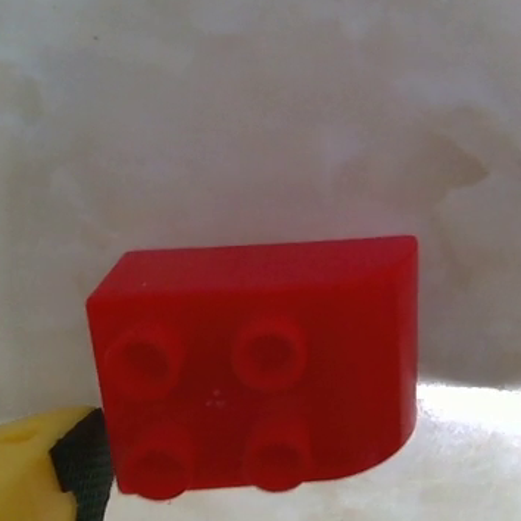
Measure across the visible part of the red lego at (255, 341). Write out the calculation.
True size ≈ 3.5 cm
Opposite edges: (250, 246), (263, 488)
Size in pixels = √((263 - 250)² + (488 - 246)²) = 242 px
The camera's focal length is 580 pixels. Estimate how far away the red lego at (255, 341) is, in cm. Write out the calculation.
Distance from the camera = focal length × true size / size in pixels = 580 × 3.5 / 242 = 8.4 cm
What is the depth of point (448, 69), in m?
0.088
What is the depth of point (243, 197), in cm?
9.2
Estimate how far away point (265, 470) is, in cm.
8.0
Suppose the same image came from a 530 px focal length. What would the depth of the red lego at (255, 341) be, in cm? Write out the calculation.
Distance from the camera = focal length × true size / size in pixels = 530 × 3.5 / 242 = 7.7 cm
